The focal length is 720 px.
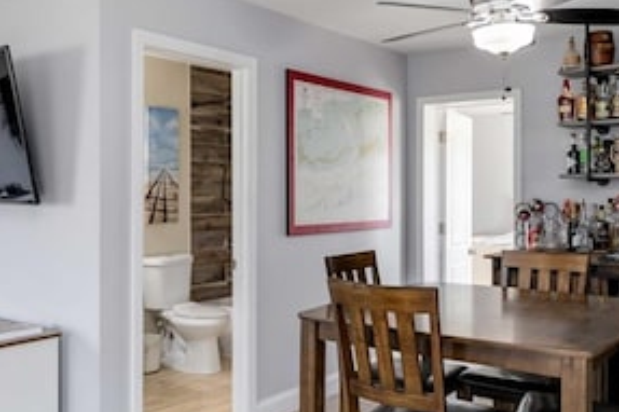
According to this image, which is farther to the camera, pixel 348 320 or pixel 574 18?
pixel 574 18

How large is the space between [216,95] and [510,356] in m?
4.70

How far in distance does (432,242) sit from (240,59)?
232 centimetres

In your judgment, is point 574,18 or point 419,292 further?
point 574,18

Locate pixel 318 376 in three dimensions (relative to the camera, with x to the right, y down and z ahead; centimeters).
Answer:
(3, 61, 256)

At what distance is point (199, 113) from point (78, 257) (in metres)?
3.09

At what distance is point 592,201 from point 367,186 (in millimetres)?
1479

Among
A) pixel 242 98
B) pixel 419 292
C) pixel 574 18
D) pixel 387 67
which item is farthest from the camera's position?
pixel 387 67

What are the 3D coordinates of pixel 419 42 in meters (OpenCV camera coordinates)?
(0.76, -1.13, 4.93)

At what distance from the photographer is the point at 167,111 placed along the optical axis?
600cm

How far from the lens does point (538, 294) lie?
10.2 ft

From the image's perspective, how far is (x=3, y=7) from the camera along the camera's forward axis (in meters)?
3.78

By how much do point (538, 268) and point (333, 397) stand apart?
1815 mm

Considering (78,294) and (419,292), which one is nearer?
(419,292)

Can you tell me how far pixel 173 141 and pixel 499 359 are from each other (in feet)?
14.4

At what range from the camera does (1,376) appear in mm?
3138

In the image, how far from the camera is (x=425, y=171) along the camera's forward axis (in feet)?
17.6

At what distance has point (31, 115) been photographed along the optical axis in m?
3.60

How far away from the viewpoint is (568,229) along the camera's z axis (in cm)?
458

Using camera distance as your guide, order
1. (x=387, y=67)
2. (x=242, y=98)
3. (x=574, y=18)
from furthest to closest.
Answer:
(x=387, y=67) → (x=242, y=98) → (x=574, y=18)

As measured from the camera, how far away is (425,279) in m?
5.53

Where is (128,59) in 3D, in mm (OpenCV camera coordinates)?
(-832, -676, 3363)

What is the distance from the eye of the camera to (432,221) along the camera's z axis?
5.48 m
